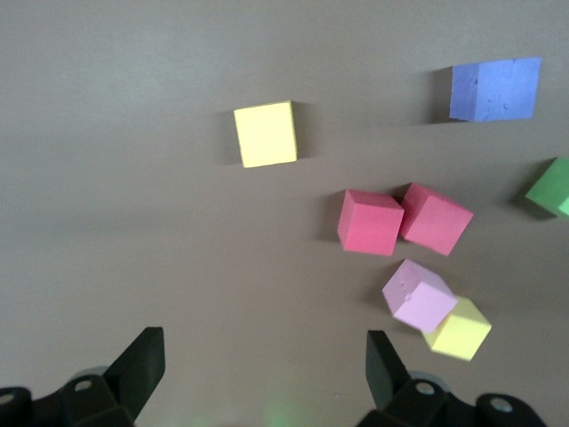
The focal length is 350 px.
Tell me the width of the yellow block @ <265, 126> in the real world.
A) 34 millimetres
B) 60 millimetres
B) 60 millimetres
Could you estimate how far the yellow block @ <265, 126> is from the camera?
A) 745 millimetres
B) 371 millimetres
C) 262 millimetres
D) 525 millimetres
B) 371 millimetres
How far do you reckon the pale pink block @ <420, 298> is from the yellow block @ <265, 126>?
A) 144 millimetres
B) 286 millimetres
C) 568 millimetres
B) 286 millimetres
